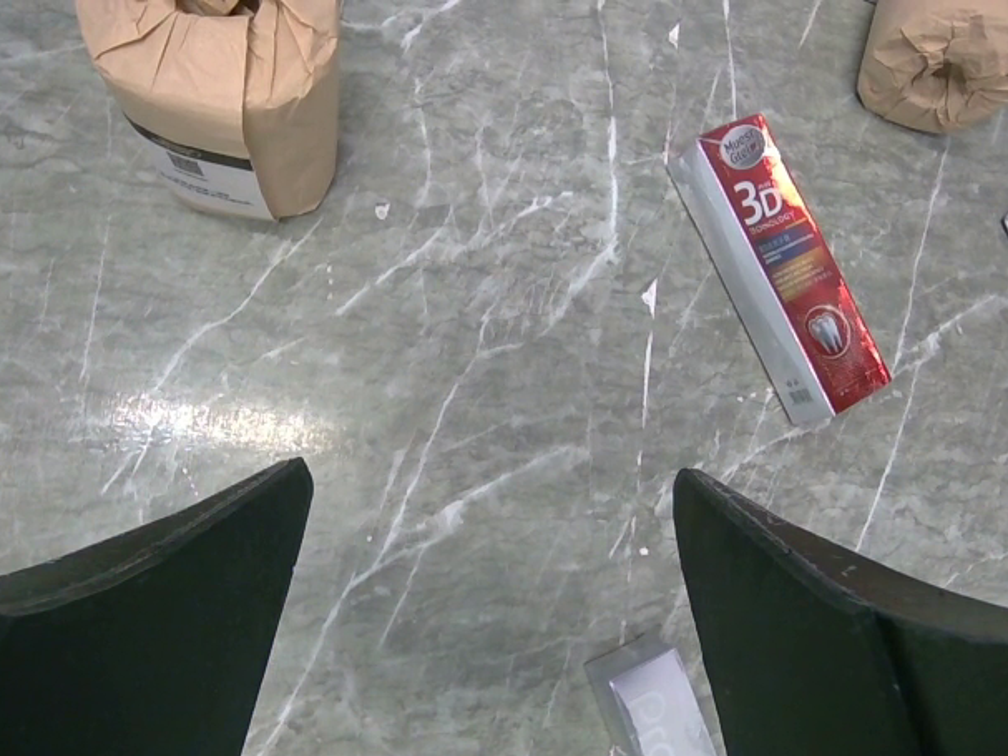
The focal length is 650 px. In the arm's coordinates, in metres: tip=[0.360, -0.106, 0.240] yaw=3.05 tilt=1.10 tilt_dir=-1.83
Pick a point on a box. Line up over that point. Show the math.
Box: pixel (776, 266)
Going straight down, the gripper lands at: (383, 508)
Error right in the image ≈ 0.231 m
Error up in the image ≈ 0.153 m
Image right, in the arm's axes = (cos(yaw), sin(yaw)) = (cos(3.05), sin(3.05)) = (-0.996, 0.091)
Image up, in the arm's axes = (-sin(yaw), cos(yaw)) = (-0.091, -0.996)
Move = error right × image right + error up × image up = 0.231 × (-0.996, 0.091) + 0.153 × (-0.091, -0.996) = (-0.244, -0.131) m
Goal = tip + move = (0.360, -0.106) + (-0.244, -0.131) = (0.116, -0.237) m
Length of the move = √((-0.244)² + (-0.131)²) = 0.277 m
Lined up already (within 0.02 m)? 0.277 ≥ 0.02, so no
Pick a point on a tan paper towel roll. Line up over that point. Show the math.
Tan paper towel roll: pixel (229, 95)
Going straight down, the gripper lands at: (383, 508)
Error right in the image ≈ -0.081 m
Error up in the image ≈ 0.156 m
Image right, in the arm's axes = (cos(yaw), sin(yaw)) = (cos(3.05), sin(3.05)) = (-0.996, 0.091)
Image up, in the arm's axes = (-sin(yaw), cos(yaw)) = (-0.091, -0.996)
Move = error right × image right + error up × image up = -0.081 × (-0.996, 0.091) + 0.156 × (-0.091, -0.996) = (0.066, -0.163) m
Goal = tip + move = (0.360, -0.106) + (0.066, -0.163) = (0.426, -0.269) m
Length of the move = √(0.066² + (-0.163)²) = 0.176 m
Lined up already (within 0.02 m)? 0.176 ≥ 0.02, so no
